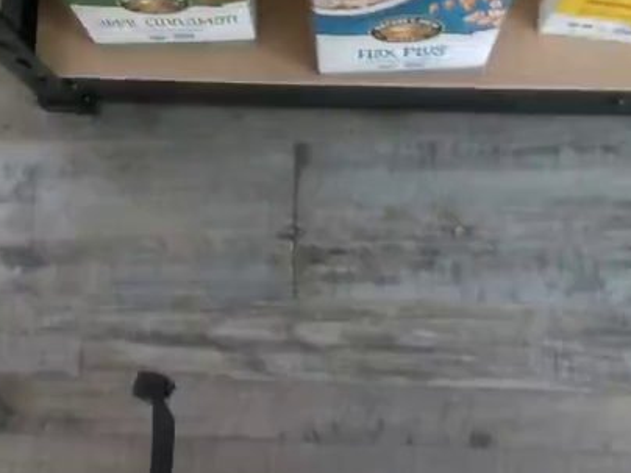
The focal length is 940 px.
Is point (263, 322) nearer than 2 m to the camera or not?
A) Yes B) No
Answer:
A) Yes
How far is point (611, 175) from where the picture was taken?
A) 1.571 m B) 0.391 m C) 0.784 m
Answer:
C) 0.784 m
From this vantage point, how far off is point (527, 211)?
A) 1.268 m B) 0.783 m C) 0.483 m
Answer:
B) 0.783 m
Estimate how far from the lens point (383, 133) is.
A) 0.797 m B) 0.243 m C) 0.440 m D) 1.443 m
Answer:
A) 0.797 m
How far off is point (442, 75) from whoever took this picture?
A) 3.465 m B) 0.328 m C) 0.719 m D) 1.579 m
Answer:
C) 0.719 m
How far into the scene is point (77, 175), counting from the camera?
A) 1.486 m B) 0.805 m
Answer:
B) 0.805 m
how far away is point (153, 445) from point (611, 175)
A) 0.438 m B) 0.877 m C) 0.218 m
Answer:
A) 0.438 m
